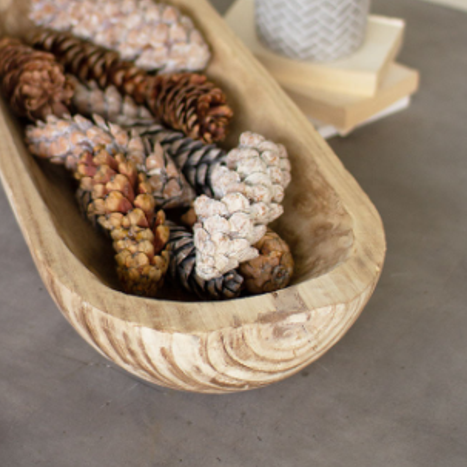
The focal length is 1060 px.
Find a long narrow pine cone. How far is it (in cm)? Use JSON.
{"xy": [144, 87], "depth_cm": 78.2}
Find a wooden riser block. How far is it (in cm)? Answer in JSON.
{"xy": [329, 73], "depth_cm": 81.8}
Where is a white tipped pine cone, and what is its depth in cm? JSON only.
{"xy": [124, 26], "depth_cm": 81.1}
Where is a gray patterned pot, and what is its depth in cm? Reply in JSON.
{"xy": [312, 3], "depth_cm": 79.7}
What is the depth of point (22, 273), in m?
0.728
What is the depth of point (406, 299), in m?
0.706
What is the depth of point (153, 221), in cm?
66.2
